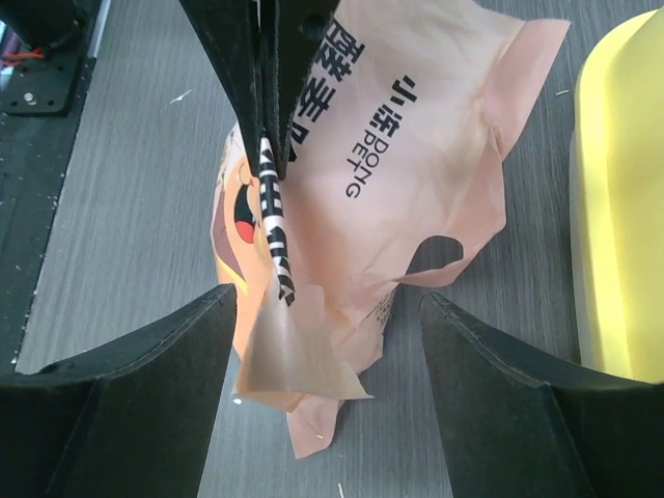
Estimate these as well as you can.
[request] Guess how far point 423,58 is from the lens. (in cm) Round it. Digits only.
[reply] 19
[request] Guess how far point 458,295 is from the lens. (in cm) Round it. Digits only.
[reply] 30
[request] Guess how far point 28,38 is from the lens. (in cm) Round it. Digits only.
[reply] 39
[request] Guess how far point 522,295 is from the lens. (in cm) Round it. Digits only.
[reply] 29
